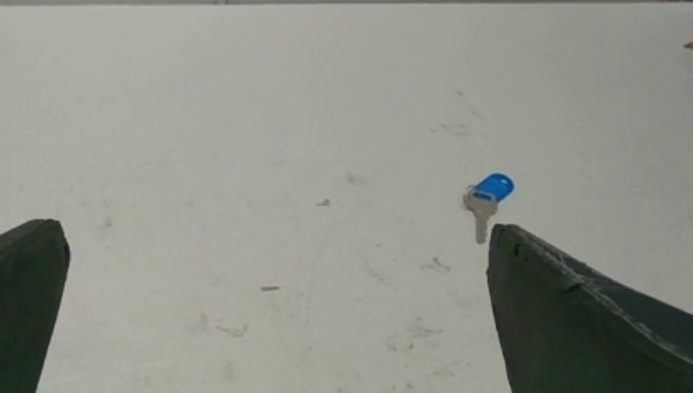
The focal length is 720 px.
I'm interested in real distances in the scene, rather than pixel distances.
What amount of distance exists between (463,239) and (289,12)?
319mm

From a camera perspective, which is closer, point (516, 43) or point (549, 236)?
point (549, 236)

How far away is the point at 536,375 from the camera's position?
0.405 ft

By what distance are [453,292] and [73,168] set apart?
29.5cm

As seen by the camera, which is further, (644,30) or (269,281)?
(644,30)

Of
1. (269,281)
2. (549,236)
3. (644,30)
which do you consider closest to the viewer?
(269,281)

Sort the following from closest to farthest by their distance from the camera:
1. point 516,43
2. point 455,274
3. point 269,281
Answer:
point 269,281 → point 455,274 → point 516,43

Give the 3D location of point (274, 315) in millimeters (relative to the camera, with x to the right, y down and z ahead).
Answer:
(-48, 78, 476)

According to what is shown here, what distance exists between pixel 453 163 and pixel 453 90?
0.104 metres

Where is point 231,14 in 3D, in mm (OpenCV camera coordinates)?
(-117, -184, 709)

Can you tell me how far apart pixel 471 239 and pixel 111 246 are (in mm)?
264

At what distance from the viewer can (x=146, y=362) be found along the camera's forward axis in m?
0.435

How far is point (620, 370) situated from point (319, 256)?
0.428 meters

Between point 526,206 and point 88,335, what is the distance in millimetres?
347

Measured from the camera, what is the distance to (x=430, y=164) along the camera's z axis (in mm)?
605

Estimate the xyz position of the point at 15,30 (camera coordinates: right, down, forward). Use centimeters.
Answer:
(-30.4, -15.2, 63.1)

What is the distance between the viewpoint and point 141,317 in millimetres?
456

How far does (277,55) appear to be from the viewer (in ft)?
2.205

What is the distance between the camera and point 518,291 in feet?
0.440

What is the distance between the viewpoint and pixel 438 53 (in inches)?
28.37

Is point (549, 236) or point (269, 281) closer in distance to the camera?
point (269, 281)

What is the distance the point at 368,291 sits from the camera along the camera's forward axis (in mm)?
502

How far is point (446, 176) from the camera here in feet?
1.959
